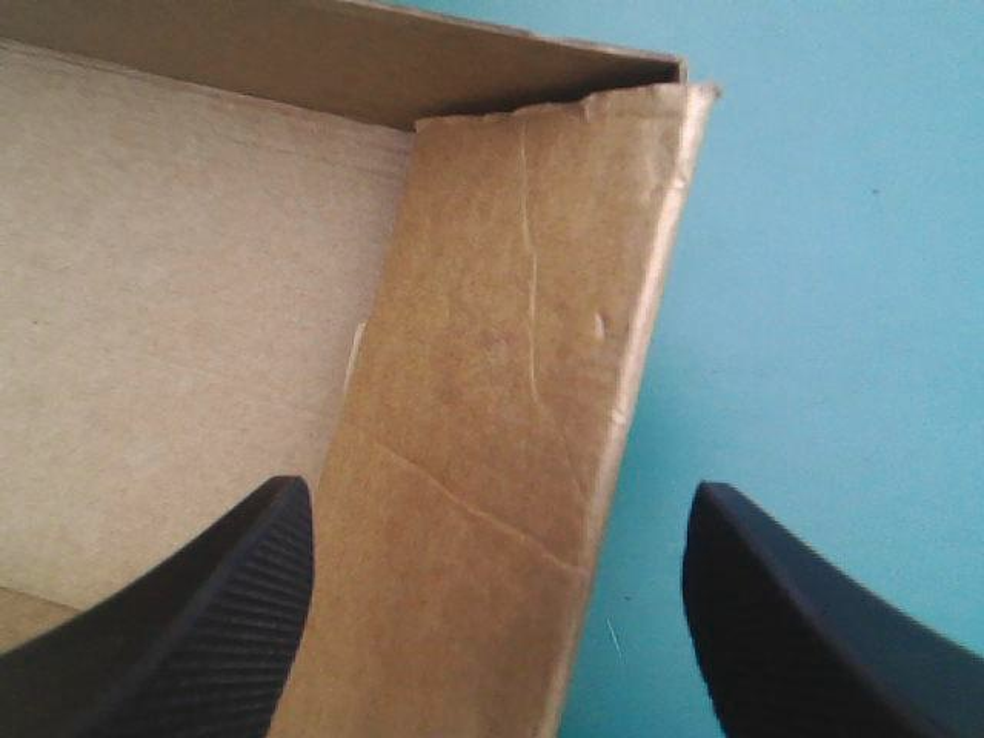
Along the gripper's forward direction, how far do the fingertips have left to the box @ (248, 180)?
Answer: 14.7 cm
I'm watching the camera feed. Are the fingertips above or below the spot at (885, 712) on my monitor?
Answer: above
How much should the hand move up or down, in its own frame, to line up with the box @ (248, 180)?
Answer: 3.2 cm up
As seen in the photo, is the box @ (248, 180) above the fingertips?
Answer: yes
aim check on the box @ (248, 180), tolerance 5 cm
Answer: no
